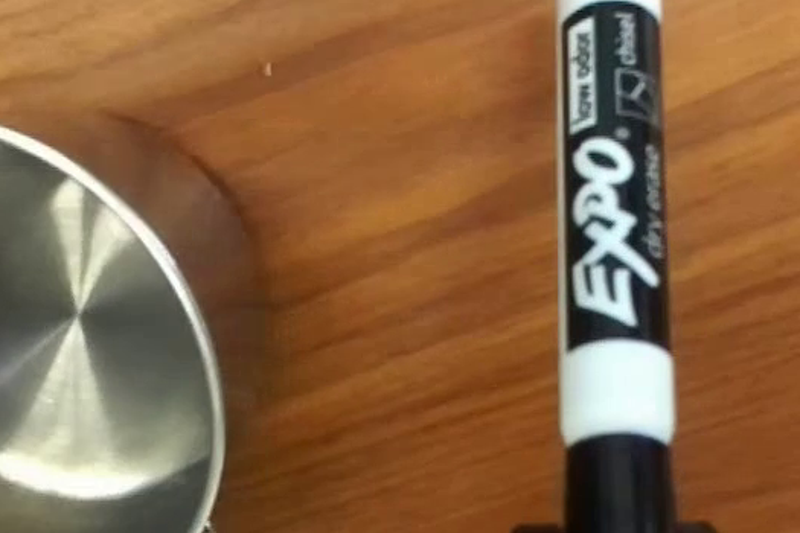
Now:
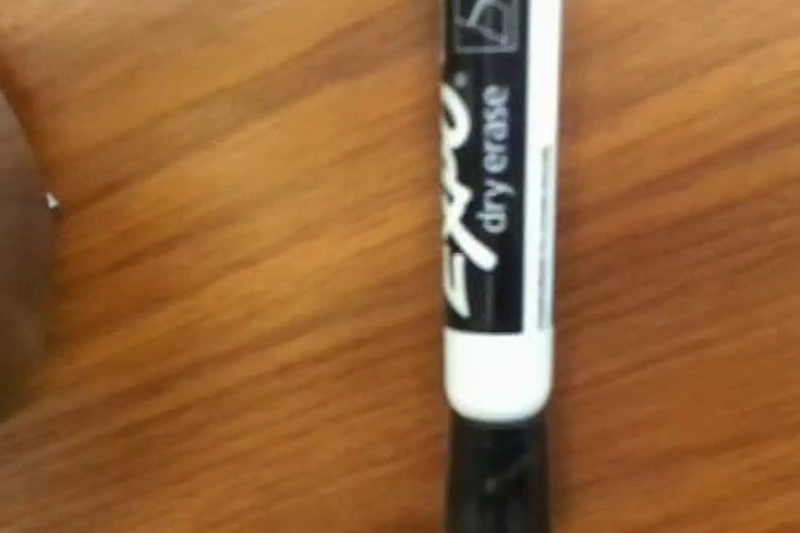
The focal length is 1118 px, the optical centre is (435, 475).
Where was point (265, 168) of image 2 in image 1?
[427, 285]
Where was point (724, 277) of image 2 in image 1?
[754, 374]
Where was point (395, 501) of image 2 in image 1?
[502, 527]
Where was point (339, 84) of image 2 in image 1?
[485, 229]
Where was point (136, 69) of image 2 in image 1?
[338, 212]
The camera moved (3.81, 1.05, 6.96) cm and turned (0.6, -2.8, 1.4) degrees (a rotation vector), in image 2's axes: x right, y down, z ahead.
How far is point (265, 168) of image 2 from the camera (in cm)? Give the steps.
In image 1: (427, 285)
Lens distortion: small
Corrected for the turn = (427, 285) rotated by (-0.6, 2.8, -1.4) degrees = (477, 296)
Shift in x = 477 - 265 = 212 px
Pixels from centre = 477 - 435 = 42 px
Depth = (focal length * move right - pixels from centre * move ahead) / shift = (1118 * 3.81 - 42 * 6.96) / 212 = (4259.58 - 292.32) / 212 = 3967.26 / 212 = 18.7 cm
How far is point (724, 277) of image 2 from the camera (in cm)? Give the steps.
In image 1: (754, 374)
Lens distortion: small
Corrected for the turn = (754, 374) rotated by (-0.6, 2.8, -1.4) degrees = (811, 376)
Shift in y = 376 - 277 = 99 px
Pixels from centre = 376 - 475 = -99 px
Depth = (focal length * move down - pixels from centre * move ahead) / shift = (1118 * 1.05 - (-99) * 6.96) / 99 = (1173.9 - (-689.04)) / 99 = 1862.94 / 99 = 18.8 cm
